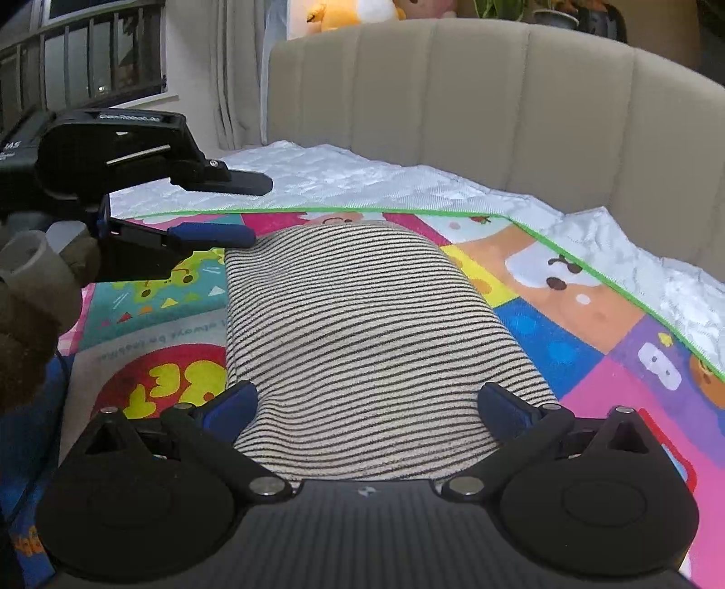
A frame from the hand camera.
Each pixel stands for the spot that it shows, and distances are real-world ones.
If I drew a straight line from the spot at column 585, row 237 to the spot at column 168, row 161, how long would it be? Answer: 0.441 m
camera to the spot at column 459, row 263 distance pls Answer: 0.305 m
In three-dimensional space, how far apart are the spot at column 459, row 263 and the spot at column 304, row 140? Answer: 0.638 m
